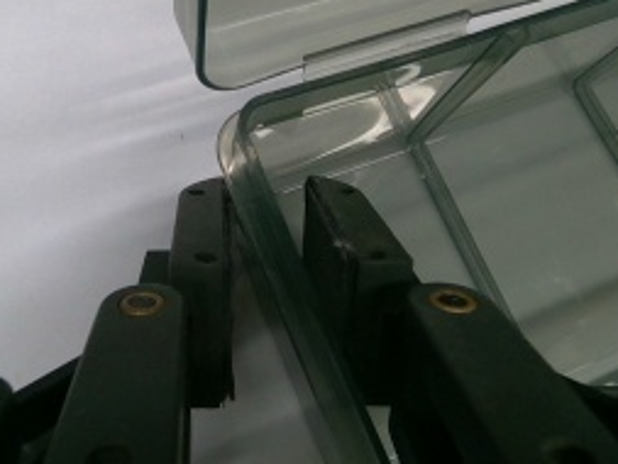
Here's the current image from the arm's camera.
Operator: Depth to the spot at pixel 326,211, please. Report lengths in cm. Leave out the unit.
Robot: 9.1
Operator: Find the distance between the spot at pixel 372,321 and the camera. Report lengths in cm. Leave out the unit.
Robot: 8.1
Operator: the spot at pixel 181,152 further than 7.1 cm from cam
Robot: Yes
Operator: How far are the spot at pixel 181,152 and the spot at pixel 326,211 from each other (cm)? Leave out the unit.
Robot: 4.2
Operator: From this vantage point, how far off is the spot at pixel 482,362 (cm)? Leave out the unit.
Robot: 6.5
